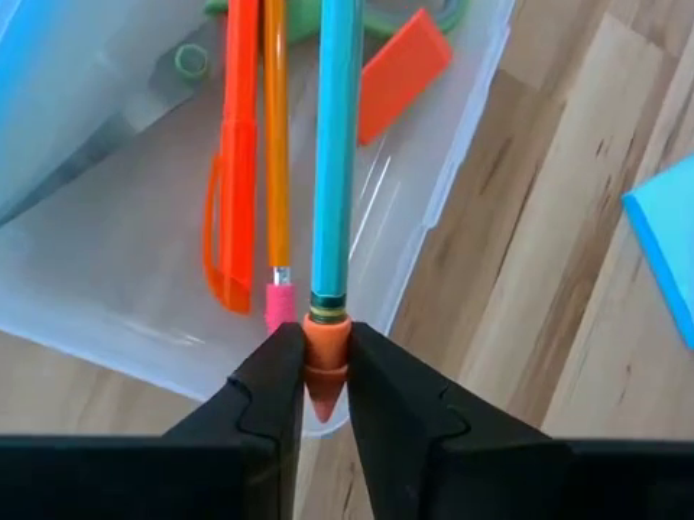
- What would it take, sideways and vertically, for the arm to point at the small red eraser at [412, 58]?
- 0.03 m to the right; 0.07 m up
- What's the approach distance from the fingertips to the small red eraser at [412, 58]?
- approximately 0.08 m
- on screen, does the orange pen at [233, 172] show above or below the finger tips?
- above
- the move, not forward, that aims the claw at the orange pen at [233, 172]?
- 0.03 m to the left; 0.03 m up
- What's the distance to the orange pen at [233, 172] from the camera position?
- approximately 0.15 m
